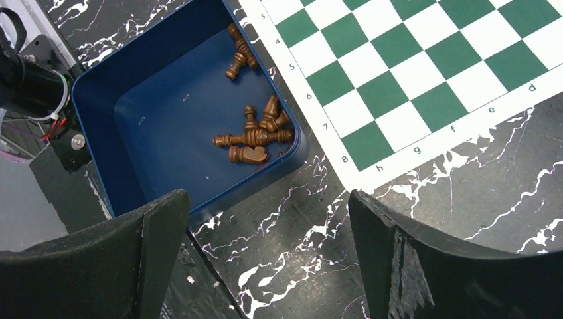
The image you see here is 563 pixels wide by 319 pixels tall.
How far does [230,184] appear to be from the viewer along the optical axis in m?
0.295

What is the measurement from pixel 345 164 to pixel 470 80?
5.40 inches

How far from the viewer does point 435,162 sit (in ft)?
0.847

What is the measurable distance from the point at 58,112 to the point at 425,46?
0.420m

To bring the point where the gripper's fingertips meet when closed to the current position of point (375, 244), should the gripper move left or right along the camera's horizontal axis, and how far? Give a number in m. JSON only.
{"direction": "right", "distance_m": 0.043}

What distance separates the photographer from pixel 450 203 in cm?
25.1

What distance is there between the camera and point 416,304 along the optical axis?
77 millimetres

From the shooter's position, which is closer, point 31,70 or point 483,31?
point 483,31

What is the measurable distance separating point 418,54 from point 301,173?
162 millimetres

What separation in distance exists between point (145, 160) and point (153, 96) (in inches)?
2.96

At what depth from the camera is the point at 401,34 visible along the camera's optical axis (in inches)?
11.13

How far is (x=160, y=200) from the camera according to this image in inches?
4.82

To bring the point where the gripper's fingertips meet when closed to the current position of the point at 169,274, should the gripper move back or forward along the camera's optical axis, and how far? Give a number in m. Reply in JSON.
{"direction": "back", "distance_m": 0.025}

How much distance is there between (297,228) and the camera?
0.276 m

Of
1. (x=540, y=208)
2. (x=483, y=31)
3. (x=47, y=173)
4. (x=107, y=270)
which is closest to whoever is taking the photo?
(x=107, y=270)

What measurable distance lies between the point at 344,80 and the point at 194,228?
215mm

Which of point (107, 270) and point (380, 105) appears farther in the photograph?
point (380, 105)

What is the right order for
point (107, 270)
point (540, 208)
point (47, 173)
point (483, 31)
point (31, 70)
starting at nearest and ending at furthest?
point (107, 270), point (540, 208), point (483, 31), point (31, 70), point (47, 173)

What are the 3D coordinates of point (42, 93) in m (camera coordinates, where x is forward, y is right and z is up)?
(0.321, -0.271, 0.078)

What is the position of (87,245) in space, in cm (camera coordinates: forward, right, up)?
(7.5, -5.2, -2.2)

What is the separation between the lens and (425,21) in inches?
11.01

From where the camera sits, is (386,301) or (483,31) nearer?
(386,301)

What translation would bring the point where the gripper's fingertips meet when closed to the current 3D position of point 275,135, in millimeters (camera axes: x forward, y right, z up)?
(128, 2, 43)

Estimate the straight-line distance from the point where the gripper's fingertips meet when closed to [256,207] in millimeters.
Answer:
143

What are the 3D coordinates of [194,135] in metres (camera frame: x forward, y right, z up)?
(0.314, -0.096, 0.029)

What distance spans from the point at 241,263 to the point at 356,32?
259mm

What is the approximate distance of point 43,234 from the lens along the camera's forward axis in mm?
339
